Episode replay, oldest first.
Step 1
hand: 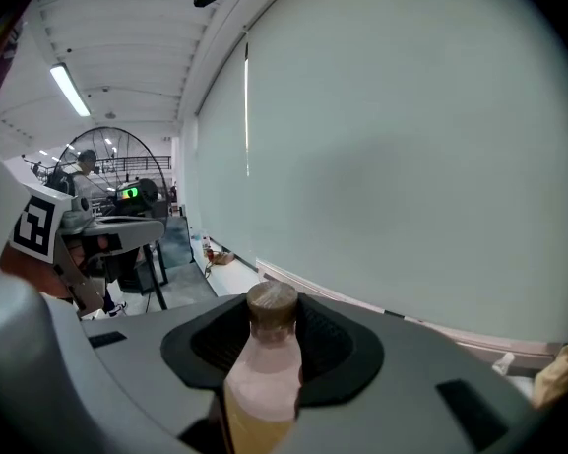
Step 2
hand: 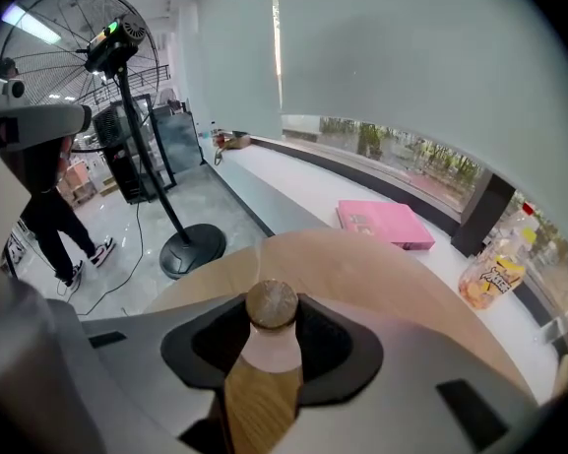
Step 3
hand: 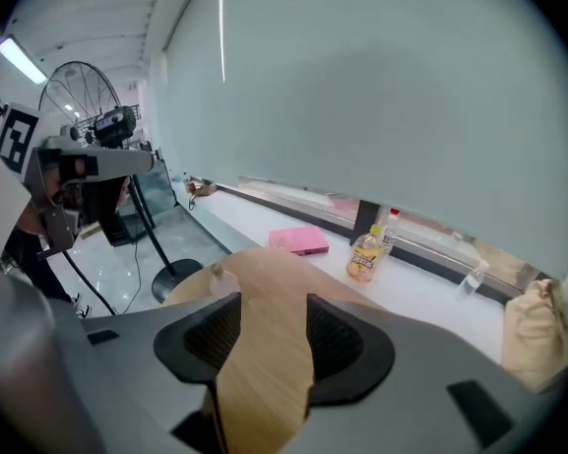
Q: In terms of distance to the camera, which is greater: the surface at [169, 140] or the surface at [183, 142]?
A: In this photo, of the surface at [169, 140] and the surface at [183, 142], the more distant one is the surface at [169, 140].
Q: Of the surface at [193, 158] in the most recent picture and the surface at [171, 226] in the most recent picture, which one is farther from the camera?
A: Of the pair the surface at [171, 226] in the most recent picture and the surface at [193, 158] in the most recent picture, the one farther out is the surface at [171, 226] in the most recent picture.
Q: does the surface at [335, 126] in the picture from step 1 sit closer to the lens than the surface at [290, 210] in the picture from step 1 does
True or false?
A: True.
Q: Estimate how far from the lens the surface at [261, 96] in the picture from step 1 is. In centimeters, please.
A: The surface at [261, 96] in the picture from step 1 lies at roughly 70.2 cm from the camera.
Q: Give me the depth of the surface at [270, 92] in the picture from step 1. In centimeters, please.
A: The z-distance from the camera to the surface at [270, 92] in the picture from step 1 is 64.4 cm.
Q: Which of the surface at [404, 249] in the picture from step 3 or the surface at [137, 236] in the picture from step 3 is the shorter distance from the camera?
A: In the depth comparison of the surface at [404, 249] in the picture from step 3 and the surface at [137, 236] in the picture from step 3, the closer one is the surface at [404, 249] in the picture from step 3.
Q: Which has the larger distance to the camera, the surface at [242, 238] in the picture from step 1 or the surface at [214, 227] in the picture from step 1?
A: Of the surface at [242, 238] in the picture from step 1 and the surface at [214, 227] in the picture from step 1, the one with the larger depth is the surface at [214, 227] in the picture from step 1.
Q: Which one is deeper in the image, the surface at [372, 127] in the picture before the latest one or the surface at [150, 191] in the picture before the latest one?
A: When the surface at [150, 191] in the picture before the latest one and the surface at [372, 127] in the picture before the latest one are compared by camera distance, the farther is the surface at [150, 191] in the picture before the latest one.
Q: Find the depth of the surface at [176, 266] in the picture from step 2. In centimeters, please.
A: Looking through the camera, the surface at [176, 266] in the picture from step 2 is about 72.2 cm away.
